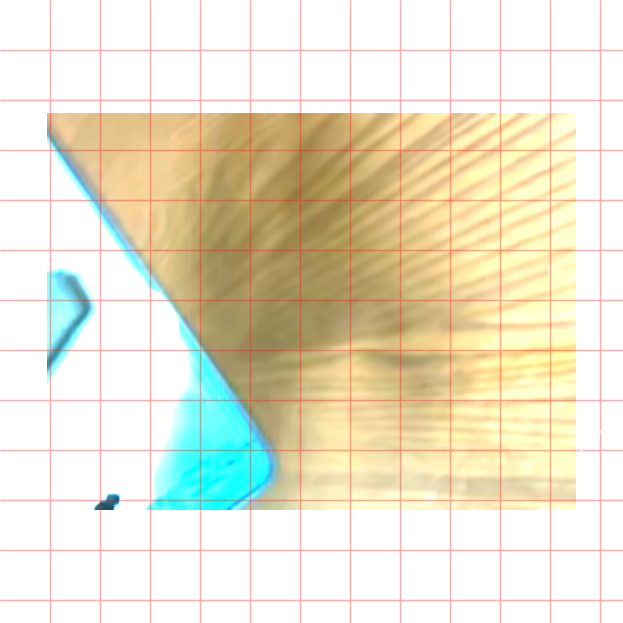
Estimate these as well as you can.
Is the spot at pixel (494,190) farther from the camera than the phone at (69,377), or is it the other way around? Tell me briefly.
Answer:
The spot at pixel (494,190), I'd say.
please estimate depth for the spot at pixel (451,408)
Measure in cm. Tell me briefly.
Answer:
I'd estimate 29.3 cm.
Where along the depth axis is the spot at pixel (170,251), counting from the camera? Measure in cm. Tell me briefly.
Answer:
46.4 cm, roughly.
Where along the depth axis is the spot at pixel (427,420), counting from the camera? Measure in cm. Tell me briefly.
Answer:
It's 30.7 cm away.
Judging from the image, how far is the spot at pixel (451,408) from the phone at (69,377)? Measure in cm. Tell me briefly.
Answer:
The distance is about 16.2 cm.
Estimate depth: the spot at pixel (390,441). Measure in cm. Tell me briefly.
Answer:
It's 33.0 cm away.
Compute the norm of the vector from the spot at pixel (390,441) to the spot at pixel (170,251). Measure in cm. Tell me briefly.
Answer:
Close to 22.0 cm.
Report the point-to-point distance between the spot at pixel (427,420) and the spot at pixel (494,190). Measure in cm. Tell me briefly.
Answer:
Estimated: 11.8 cm.
